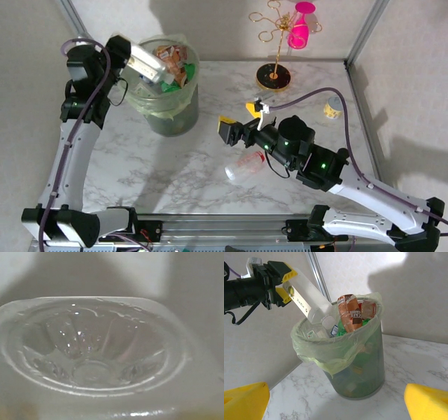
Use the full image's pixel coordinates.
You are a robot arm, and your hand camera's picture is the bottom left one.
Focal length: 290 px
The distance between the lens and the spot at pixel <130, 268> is 17.6 inches.
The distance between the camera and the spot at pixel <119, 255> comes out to 17.2 inches.
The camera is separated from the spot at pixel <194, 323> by 19.7 inches.
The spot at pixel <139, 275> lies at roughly 17.9 inches from the camera.
